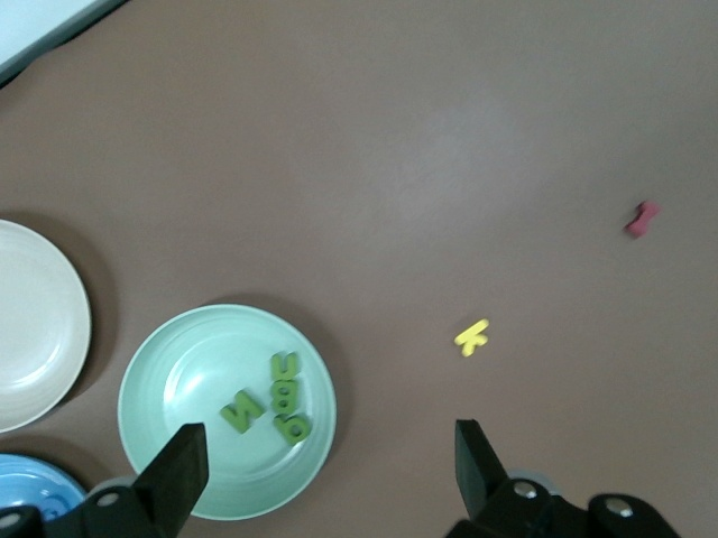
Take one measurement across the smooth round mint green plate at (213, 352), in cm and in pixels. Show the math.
Actual size ~ 19.7 cm
Opposite edges: (142, 345), (315, 474)
Size in the image = sqrt((315 - 142)**2 + (474 - 345)**2) = 216 px
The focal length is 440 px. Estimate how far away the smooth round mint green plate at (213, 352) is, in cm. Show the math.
Depth = focal length * actual size / size in the image = 440 * 19.7 / 216 = 40.1 cm
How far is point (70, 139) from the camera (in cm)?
41.7
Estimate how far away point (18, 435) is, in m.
0.421
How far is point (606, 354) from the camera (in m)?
0.421
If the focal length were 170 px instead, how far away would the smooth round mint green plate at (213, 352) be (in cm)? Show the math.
Depth = focal length * actual size / size in the image = 170 * 19.7 / 216 = 15.5 cm
